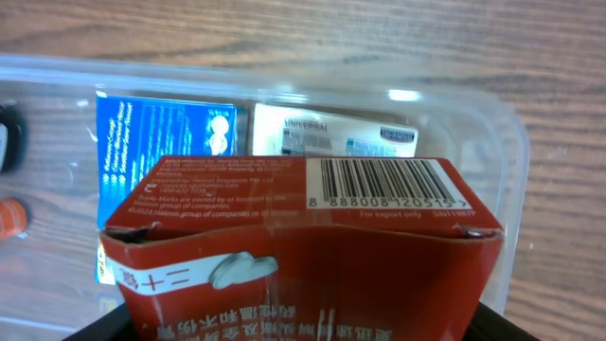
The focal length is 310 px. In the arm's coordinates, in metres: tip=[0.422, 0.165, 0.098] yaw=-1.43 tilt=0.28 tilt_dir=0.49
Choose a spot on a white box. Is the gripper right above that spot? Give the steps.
White box: pixel (330, 137)
Where the gripper would land: (316, 196)
Offset right in the image ≈ 0.009 m
Offset up in the image ≈ 0.040 m
Image right, in the arm's axes = (cos(yaw), sin(yaw)) = (cos(-1.43), sin(-1.43)) = (0.140, -0.990)
Image up, in the arm's axes = (-sin(yaw), cos(yaw)) = (0.990, 0.140)
Move = offset right × image right + offset up × image up = 0.009 × (0.140, -0.990) + 0.040 × (0.990, 0.140) = (0.041, -0.003) m
New position = tip + move = (0.422, 0.165) + (0.041, -0.003) = (0.463, 0.162) m
Length of the move = √(0.041² + (-0.003)²) = 0.041 m
Lined up (within 0.02 m)? 0.041 ≥ 0.02, so no
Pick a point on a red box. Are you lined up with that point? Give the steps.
Red box: pixel (303, 236)
Where the gripper would land: (316, 196)
Offset right in the image ≈ 0.004 m
Offset up in the image ≈ 0.029 m, ignoring height (the point only appears below the landing spot because of the viewpoint)
Image right, in the arm's axes = (cos(yaw), sin(yaw)) = (cos(-1.43), sin(-1.43)) = (0.140, -0.990)
Image up, in the arm's axes = (-sin(yaw), cos(yaw)) = (0.990, 0.140)
Move = offset right × image right + offset up × image up = 0.004 × (0.140, -0.990) + 0.029 × (0.990, 0.140) = (0.029, 0.000) m
New position = tip + move = (0.422, 0.165) + (0.029, 0.000) = (0.451, 0.165) m
Length of the move = √(0.029² + 0.000²) = 0.029 m
Lined up (within 0.02 m)? 0.029 ≥ 0.02, so no
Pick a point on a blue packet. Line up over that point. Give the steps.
Blue packet: pixel (162, 133)
Where the gripper would land: (316, 196)
Offset right in the image ≈ -0.084 m
Offset up in the image ≈ 0.041 m
Image right, in the arm's axes = (cos(yaw), sin(yaw)) = (cos(-1.43), sin(-1.43)) = (0.140, -0.990)
Image up, in the arm's axes = (-sin(yaw), cos(yaw)) = (0.990, 0.140)
Move = offset right × image right + offset up × image up = -0.084 × (0.140, -0.990) + 0.041 × (0.990, 0.140) = (0.029, 0.089) m
New position = tip + move = (0.422, 0.165) + (0.029, 0.089) = (0.451, 0.254) m
Length of the move = √(0.029² + 0.089²) = 0.094 m
Lined up before moving (within 0.02 m)? 0.094 ≥ 0.02, so no
